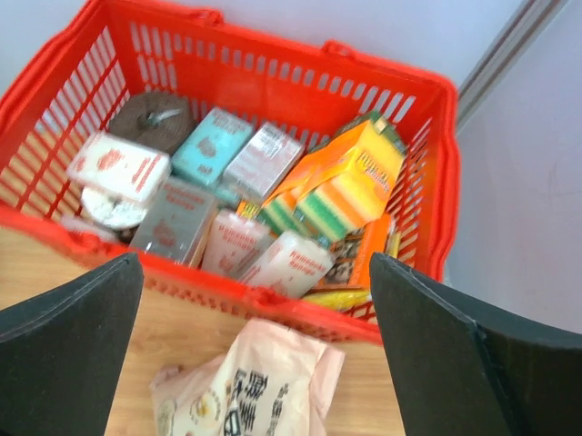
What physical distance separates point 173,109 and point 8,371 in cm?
51.1

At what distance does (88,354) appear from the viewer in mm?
99

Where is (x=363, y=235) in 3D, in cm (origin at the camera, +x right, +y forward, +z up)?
(8.3, 46.5, -2.1)

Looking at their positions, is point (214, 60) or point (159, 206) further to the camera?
point (214, 60)

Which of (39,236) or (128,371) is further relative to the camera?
(128,371)

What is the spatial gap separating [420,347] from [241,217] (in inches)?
15.70

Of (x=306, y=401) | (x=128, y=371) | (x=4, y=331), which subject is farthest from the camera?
(x=128, y=371)

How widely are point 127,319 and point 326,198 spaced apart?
34.2 cm

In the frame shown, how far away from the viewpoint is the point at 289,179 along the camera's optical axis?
518 millimetres

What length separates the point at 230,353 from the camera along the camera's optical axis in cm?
38.1

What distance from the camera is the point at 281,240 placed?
43.6 centimetres

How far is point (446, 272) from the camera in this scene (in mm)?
668

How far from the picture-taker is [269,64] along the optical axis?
487 millimetres

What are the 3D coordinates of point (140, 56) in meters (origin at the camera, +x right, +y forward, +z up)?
(-0.208, 0.520, 0.223)

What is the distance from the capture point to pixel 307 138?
0.58m

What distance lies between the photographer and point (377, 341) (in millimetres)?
325

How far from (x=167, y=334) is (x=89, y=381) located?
1.471ft

